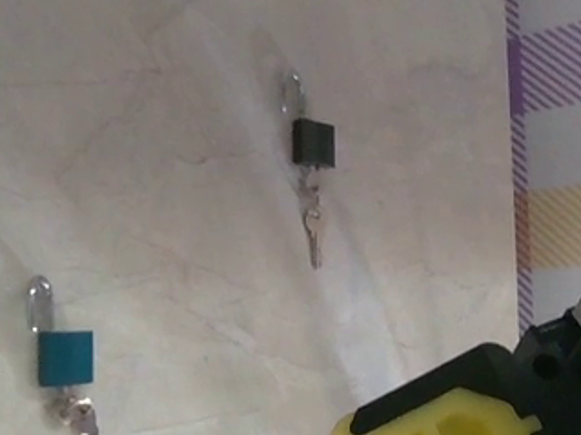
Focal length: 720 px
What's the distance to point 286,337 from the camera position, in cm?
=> Its depth is about 44 cm.
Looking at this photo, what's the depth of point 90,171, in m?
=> Estimated at 0.34 m.
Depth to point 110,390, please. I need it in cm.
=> Maybe 34 cm.
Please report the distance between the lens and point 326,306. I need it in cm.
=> Maybe 48 cm.
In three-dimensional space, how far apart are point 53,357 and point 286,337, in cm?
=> Estimated: 17 cm.
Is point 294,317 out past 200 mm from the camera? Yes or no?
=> yes
